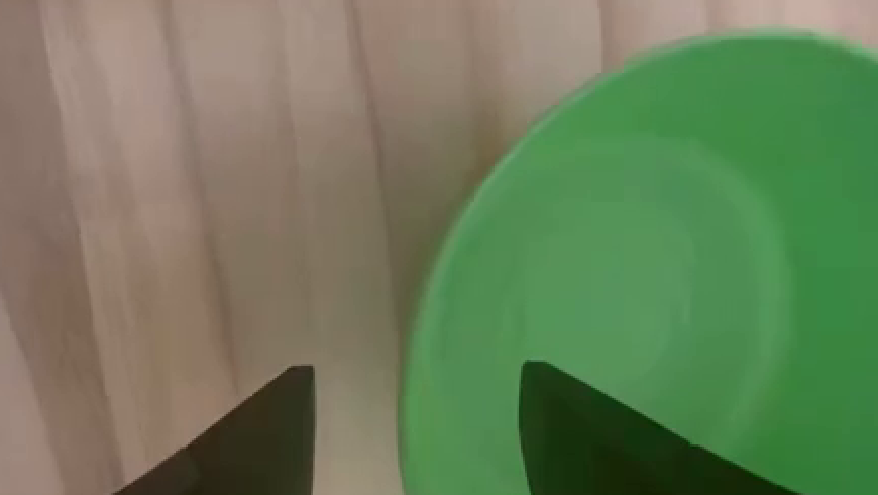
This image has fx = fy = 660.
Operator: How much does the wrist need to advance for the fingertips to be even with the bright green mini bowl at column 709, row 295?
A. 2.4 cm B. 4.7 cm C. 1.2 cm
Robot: B. 4.7 cm
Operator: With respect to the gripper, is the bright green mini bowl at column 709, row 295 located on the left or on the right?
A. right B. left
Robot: A. right
